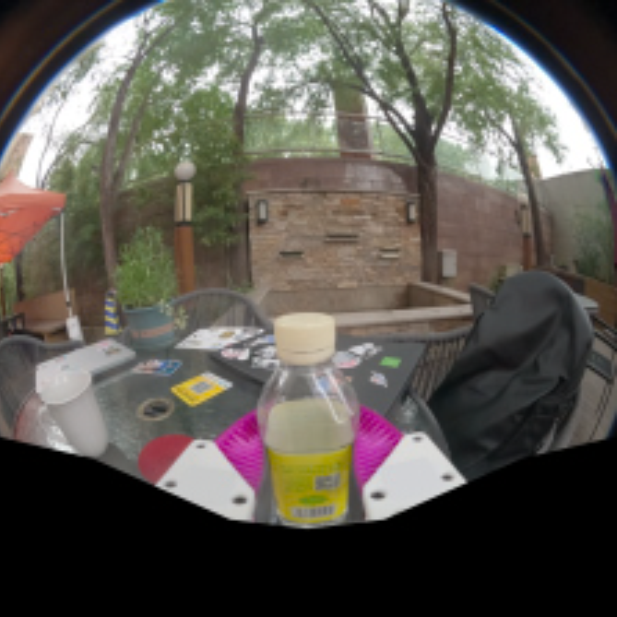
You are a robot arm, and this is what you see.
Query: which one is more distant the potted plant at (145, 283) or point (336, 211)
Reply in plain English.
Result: Point (336, 211) sits farther back.
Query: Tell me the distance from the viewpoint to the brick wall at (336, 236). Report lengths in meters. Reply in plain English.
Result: The brick wall at (336, 236) sits about 3.26 m away.
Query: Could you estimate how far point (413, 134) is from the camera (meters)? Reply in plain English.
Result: I'd estimate 2.74 m.
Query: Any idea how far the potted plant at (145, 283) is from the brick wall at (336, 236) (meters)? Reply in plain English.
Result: Just about 3.03 m.
